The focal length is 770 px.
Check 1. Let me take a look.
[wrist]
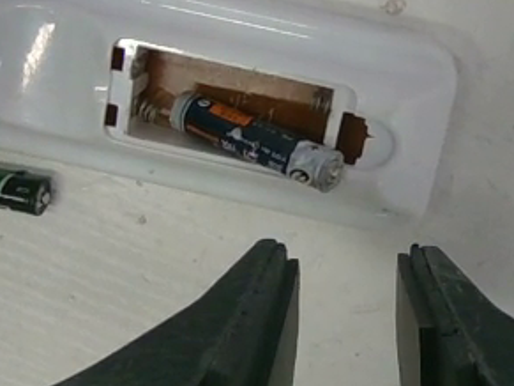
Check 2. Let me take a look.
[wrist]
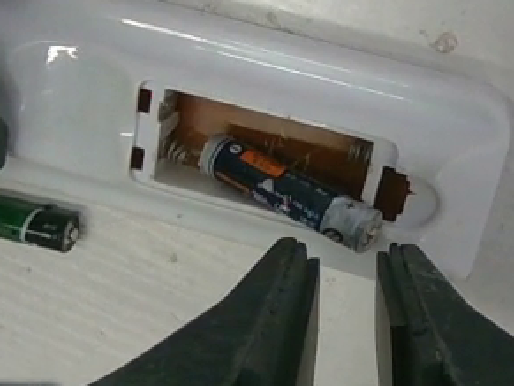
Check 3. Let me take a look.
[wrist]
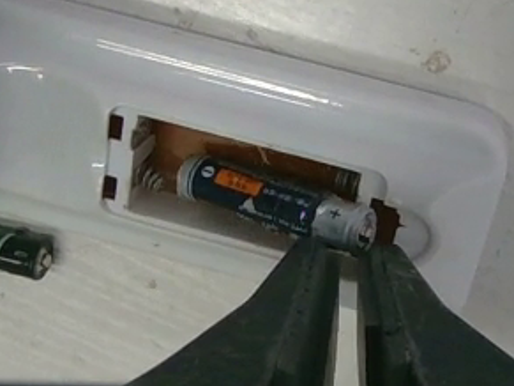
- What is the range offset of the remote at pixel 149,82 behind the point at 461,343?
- 62 millimetres.
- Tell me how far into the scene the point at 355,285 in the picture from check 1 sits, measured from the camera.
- That's 211 millimetres.
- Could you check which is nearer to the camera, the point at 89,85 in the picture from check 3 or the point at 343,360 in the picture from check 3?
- Going with the point at 89,85 in the picture from check 3.
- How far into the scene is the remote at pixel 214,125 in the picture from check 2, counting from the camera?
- It's 171 millimetres away.
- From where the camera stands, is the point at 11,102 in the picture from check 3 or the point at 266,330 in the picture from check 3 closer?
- That's the point at 266,330 in the picture from check 3.
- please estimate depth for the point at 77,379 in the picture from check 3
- It's 214 millimetres away.
